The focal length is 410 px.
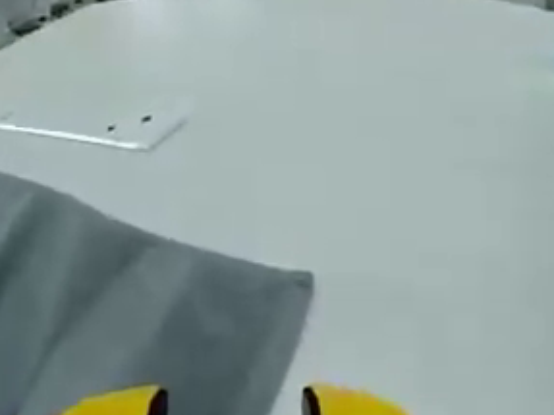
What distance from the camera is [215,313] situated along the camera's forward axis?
189mm

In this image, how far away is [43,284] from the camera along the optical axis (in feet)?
0.679

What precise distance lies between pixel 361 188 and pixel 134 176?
0.160m

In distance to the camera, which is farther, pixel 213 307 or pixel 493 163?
pixel 493 163

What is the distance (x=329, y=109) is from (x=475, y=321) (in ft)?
0.696

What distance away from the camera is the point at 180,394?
0.157 metres

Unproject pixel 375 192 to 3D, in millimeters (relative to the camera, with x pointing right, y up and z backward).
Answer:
(61, 9, -246)

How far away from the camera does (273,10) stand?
0.596 m

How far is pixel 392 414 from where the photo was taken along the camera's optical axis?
84 mm

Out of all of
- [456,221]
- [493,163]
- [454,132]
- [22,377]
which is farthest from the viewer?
[454,132]

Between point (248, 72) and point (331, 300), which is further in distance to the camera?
point (248, 72)

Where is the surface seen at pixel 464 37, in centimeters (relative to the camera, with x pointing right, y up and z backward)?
(24.5, 21.3, -45.1)

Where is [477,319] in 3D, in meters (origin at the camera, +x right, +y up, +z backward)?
(0.096, -0.052, -0.172)

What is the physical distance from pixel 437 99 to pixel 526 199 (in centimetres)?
13.7

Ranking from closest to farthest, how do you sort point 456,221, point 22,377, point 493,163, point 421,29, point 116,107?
point 22,377
point 456,221
point 493,163
point 116,107
point 421,29

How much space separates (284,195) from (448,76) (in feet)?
0.770

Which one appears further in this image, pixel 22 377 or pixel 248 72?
pixel 248 72

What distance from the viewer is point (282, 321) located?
0.601 feet

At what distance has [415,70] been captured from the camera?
1.235 ft

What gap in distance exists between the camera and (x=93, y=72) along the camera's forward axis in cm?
47.7

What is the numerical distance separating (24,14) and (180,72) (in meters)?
3.340

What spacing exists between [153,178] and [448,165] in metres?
0.204

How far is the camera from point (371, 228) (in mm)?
223
